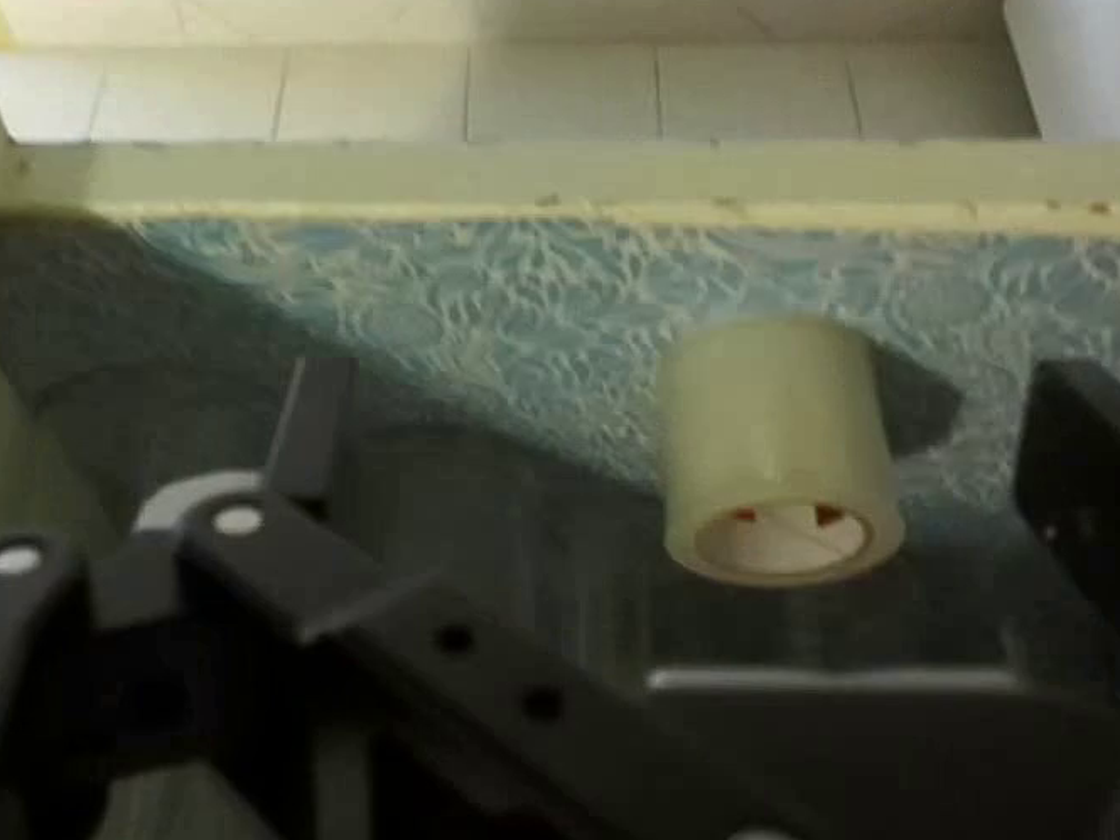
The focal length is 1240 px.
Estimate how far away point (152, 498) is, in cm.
39.6
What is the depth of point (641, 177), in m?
0.288
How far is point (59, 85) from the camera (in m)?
0.749
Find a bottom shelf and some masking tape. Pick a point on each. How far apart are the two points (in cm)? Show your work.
Bottom shelf: at (409, 304), depth ≈ 31.6 cm
Masking tape: at (773, 441), depth ≈ 30.5 cm
Offset in the image plane ≈ 9.6 cm
Depth offset = 31.6 - 30.5 = 1.1 cm
Straight-line distance = sqrt(offset in the image plane^2 + depth offset^2) = sqrt(9.6^2 + 1.1^2) = 9.7 cm
